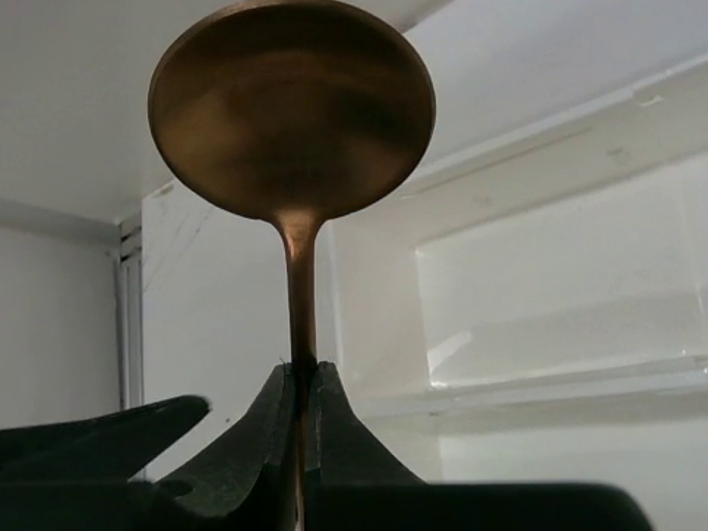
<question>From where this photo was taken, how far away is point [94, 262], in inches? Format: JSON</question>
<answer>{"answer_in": 32.7}</answer>
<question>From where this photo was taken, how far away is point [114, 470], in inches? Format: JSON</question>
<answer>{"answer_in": 8.3}</answer>
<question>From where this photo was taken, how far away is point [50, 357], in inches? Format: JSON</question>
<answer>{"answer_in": 28.9}</answer>
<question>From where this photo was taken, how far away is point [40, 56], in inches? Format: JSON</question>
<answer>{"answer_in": 19.2}</answer>
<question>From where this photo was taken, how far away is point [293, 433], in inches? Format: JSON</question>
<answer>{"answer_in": 3.8}</answer>
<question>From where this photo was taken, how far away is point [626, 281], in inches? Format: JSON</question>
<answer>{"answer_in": 14.1}</answer>
